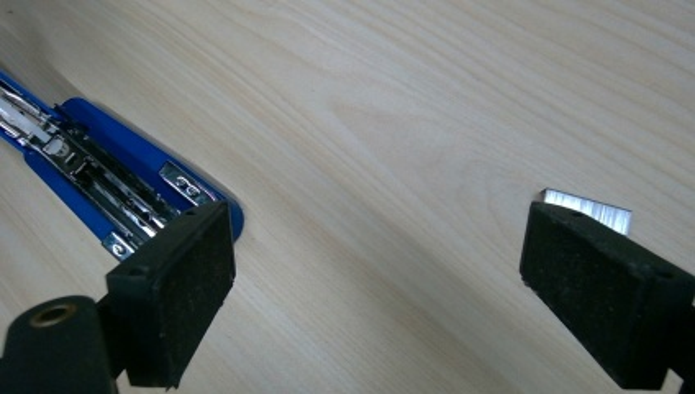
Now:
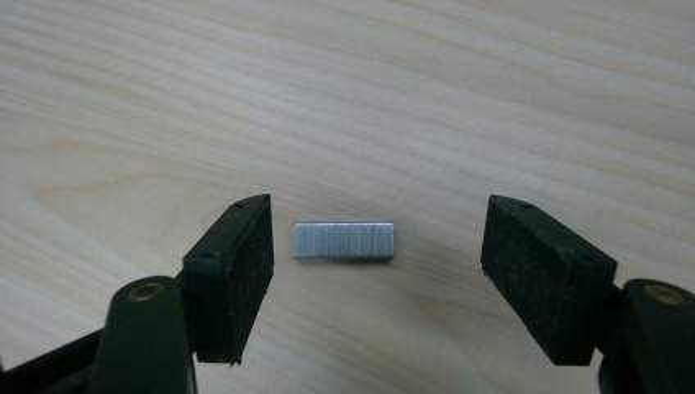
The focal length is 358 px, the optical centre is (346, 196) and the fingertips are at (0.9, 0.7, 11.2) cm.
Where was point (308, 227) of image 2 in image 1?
[559, 195]
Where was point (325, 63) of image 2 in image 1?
[591, 73]
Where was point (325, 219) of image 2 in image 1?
[575, 192]
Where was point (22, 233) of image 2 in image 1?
[319, 134]
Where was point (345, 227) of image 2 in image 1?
[590, 204]
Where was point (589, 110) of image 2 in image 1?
out of view
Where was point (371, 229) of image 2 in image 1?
[613, 212]
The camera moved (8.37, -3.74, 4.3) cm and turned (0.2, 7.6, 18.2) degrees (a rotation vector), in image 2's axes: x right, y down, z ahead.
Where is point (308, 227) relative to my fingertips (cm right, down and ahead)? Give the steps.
Same point in image 1: (559, 195)
Lens distortion: small
With the camera's turn undone = (559, 195) rotated by (-0.2, -7.6, -18.2) degrees = (490, 141)
Shift in x = 490 − 308 = 182 px
Pixels from centre = 490 − 346 = 144 px
Depth = (focal length × move right − pixels from centre × move ahead) / shift = (358 × 8.37 − 144 × 4.3) / 182 = (2996.46 − 619.2) / 182 = 2377.26 / 182 = 13.1 cm
Right of the camera = (x − centre x) × depth / focal length = (308 − 346) × 13.1 / 358 = -1.4 cm
Down from the camera = (y − centre y) × depth / focal length = (227 − 196) × 13.1 / 358 = 1.1 cm
From the fingertips = (right, down, depth) − fingertips = (-1.4, 1.1, 13.1) − (0.9, 0.7, 11.2) = (-2.3, 0.4, 1.9) cm
Between the fingers? no
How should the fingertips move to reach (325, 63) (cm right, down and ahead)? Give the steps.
Same point in image 1: (591, 73)
Lens distortion: small
With the camera's turn undone = (591, 73) rotated by (-0.2, -7.6, -18.2) degrees = (482, 24)
Shift in x = 482 − 325 = 157 px
Pixels from centre = 482 − 346 = 136 px
Depth = (focal length × move right − pixels from centre × move ahead) / shift = (358 × 8.37 − 136 × 4.3) / 157 = (2996.46 − 584.8) / 157 = 2411.66 / 157 = 15.4 cm
Right of the camera = (x − centre x) × depth / focal length = (325 − 346) × 15.4 / 358 = -0.9 cm
Down from the camera = (y − centre y) × depth / focal length = (63 − 196) × 15.4 / 358 = -5.7 cm
From the fingertips = (right, down, depth) − fingertips = (-0.9, -5.7, 15.4) − (0.9, 0.7, 11.2) = (-1.8, -6.4, 4.2) cm
Between the fingers? no
